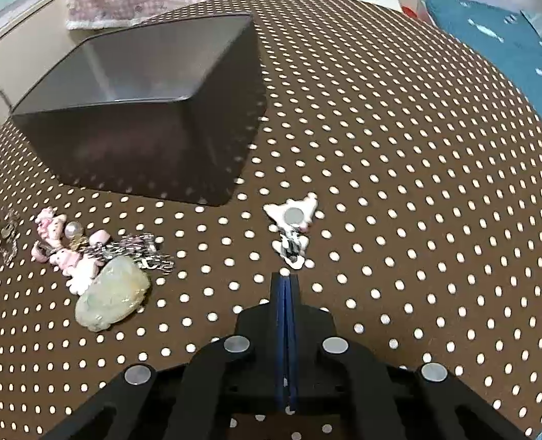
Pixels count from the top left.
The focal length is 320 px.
What distance separates point (x=470, y=205) from the camera?
[1] 28.2 cm
[2] 52.8 cm
[3] 99.1 cm
[4] 15.0 cm
4
Where along the depth axis is point (x=534, y=259), counting from the camera?
[1] 21.1 cm
[2] 12.4 cm
2
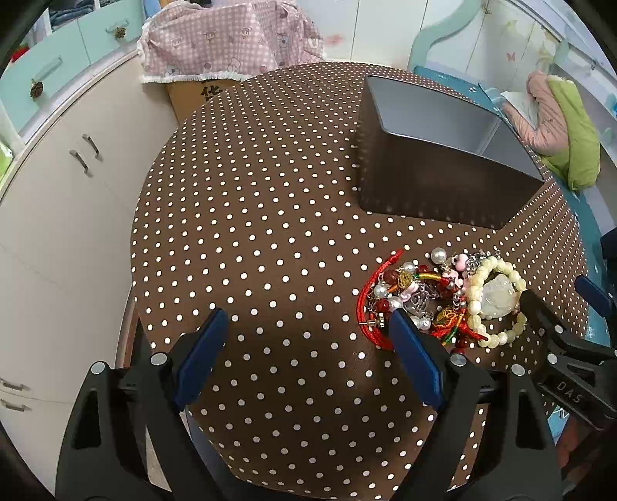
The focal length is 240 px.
What distance separates point (x=436, y=355) from the camera?
[1] 20.0 cm
[2] 7.2 cm
[3] 12.0 cm
2
Where along the depth axis is point (x=331, y=398), counting from the camera?
[1] 7.1 cm
[2] 10.9 cm
2
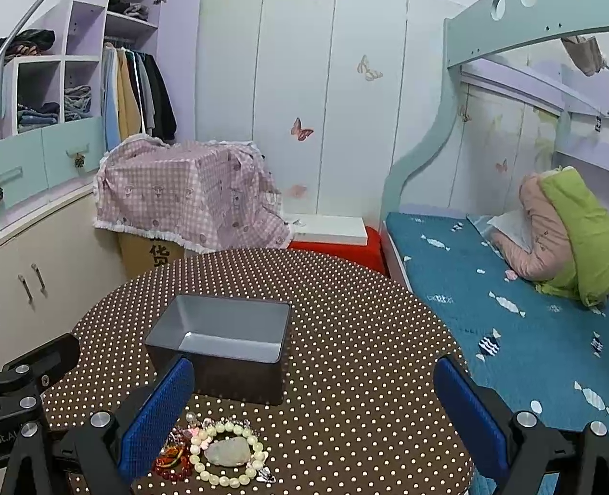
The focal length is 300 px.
What distance separates point (x=328, y=25) from the camera?
[1] 129.0 cm
[2] 593.0 cm
[3] 214.5 cm
[4] 356.6 cm
1
Where along the depth axis is point (x=481, y=100), counting from the camera?
[1] 81.7 cm
[2] 134.4 cm
2
